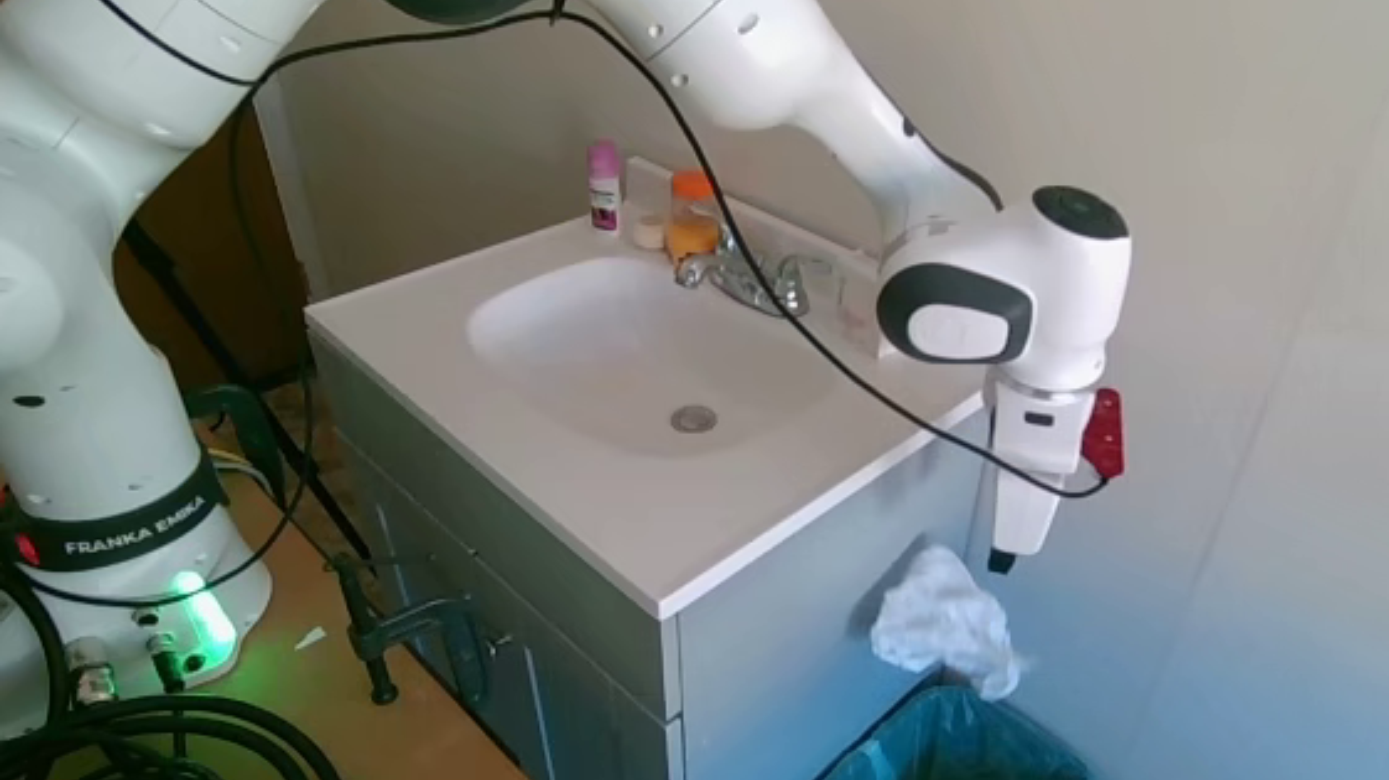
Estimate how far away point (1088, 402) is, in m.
0.714
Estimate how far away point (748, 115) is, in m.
0.582
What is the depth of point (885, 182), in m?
0.733
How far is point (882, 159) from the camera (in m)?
0.718
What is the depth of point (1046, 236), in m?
0.639
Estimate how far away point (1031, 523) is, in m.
0.718
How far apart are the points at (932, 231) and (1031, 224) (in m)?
0.071
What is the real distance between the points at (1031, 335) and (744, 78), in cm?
26.4
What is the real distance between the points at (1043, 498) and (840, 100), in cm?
32.0
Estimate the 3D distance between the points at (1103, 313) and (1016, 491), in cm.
14.2
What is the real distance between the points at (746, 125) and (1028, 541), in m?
0.367
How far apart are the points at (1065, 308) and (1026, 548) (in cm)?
18.9
